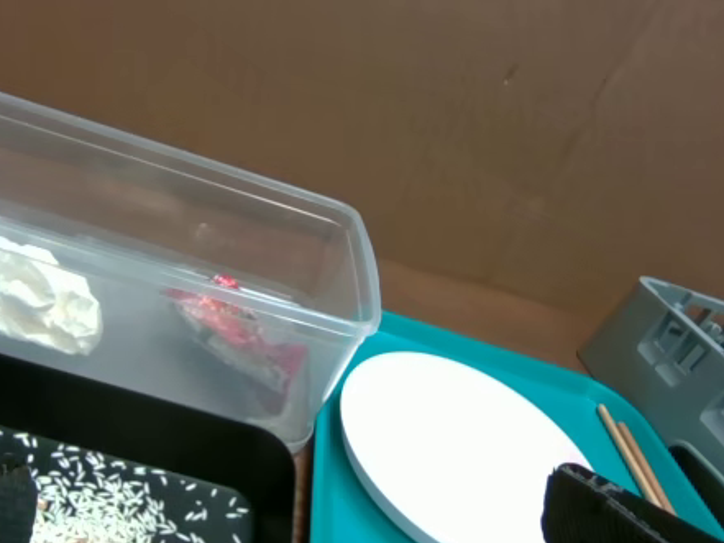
> closest to fingertips? the chopstick near 631,458 / the white tissue near 33,302
the white tissue
